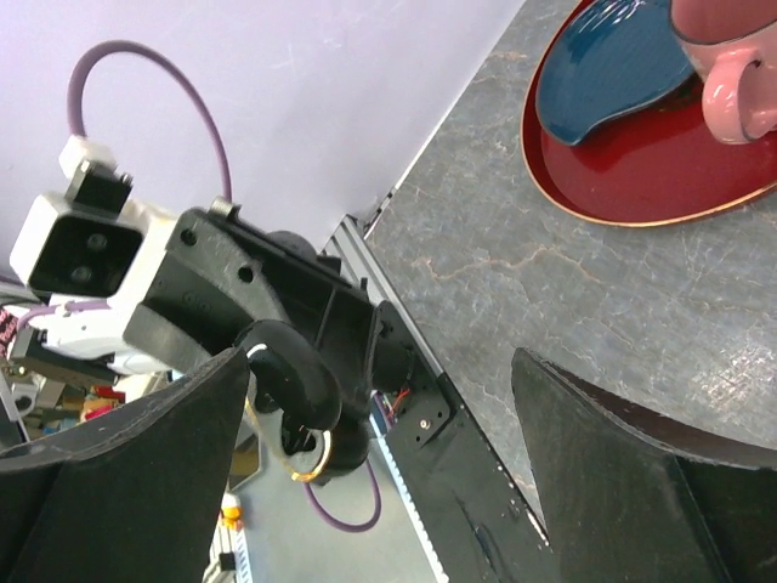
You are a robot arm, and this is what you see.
- how far the pink mug from gripper fingers
Give it in inches. Just the number.
= 11.6
- How far are you from the red plate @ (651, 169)? Measure from the fingertips. Give it in inches. Just the number.
= 14.8
